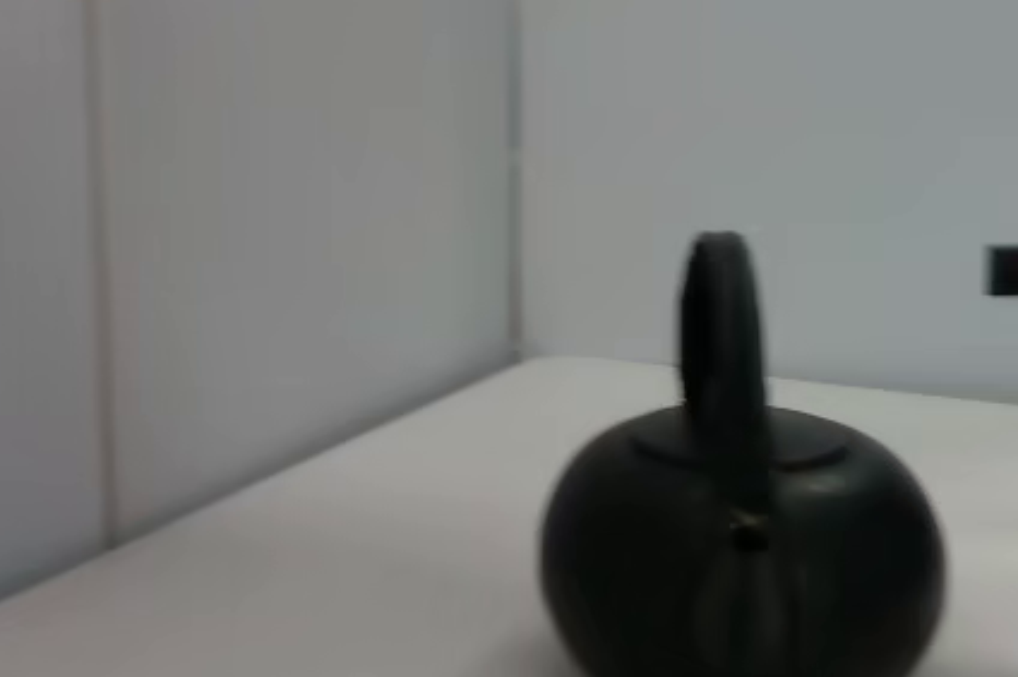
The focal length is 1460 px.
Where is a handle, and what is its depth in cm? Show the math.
Position in the image: (719, 306)
Opposite edges: (710, 233), (734, 506)
Apparent size = √((734 − 710)² + (506 − 233)²) = 274 px
Real size ≈ 8.6 cm
Distance = focal length × real size ÷ apparent size = 1460 × 8.6 ÷ 274 = 45.8 cm
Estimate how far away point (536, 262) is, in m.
1.000
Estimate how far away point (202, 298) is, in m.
0.708
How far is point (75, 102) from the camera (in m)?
0.626
